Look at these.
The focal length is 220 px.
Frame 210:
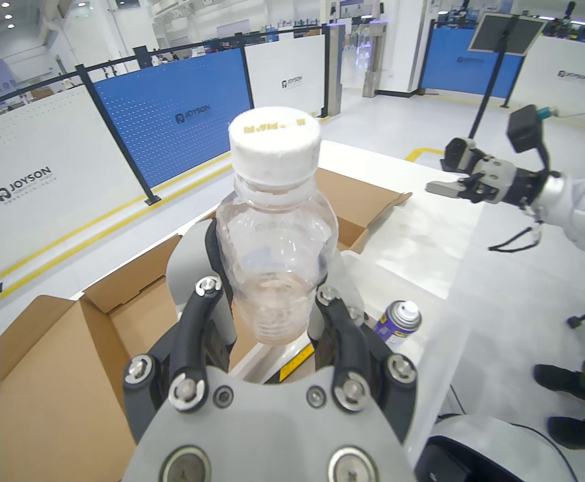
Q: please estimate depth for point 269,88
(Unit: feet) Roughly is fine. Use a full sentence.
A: The distance from the camera to point 269,88 is 9 ft.
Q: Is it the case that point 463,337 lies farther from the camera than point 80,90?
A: no
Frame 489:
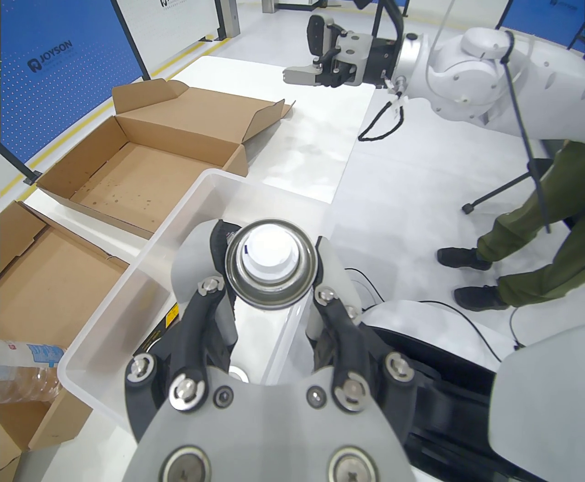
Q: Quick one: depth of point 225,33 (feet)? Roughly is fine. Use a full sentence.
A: The camera is separated from point 225,33 by 10 ft.
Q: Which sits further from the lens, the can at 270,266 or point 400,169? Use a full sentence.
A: Of point 400,169 and the can at 270,266, the more remote from the camera is point 400,169.
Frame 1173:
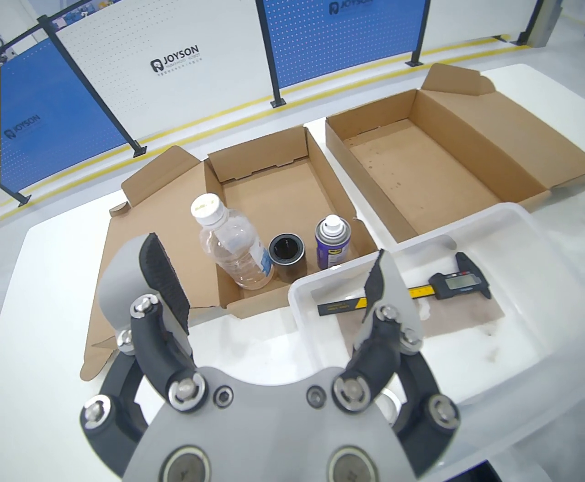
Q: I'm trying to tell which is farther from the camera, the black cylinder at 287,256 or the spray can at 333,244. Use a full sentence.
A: Given the black cylinder at 287,256 and the spray can at 333,244, the farther one from the lens is the black cylinder.
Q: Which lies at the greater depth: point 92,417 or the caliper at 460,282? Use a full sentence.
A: In terms of distance to the camera, between point 92,417 and the caliper at 460,282 the larger belongs to the caliper at 460,282.
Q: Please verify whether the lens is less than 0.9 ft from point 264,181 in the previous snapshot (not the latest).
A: no
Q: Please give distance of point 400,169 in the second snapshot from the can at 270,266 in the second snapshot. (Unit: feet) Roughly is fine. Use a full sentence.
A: The vector from point 400,169 in the second snapshot to the can at 270,266 in the second snapshot has a length of 6 ft.
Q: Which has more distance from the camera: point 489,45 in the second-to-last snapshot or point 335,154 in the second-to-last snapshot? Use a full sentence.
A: Ranking point 335,154 in the second-to-last snapshot and point 489,45 in the second-to-last snapshot by depth, the farther comes out as point 335,154 in the second-to-last snapshot.
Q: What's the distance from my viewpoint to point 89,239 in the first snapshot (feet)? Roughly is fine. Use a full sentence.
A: Point 89,239 in the first snapshot has a depth from the camera of 6 ft.
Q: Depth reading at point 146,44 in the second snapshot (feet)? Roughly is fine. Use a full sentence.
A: Along the camera's viewing axis, point 146,44 in the second snapshot is 7 ft out.
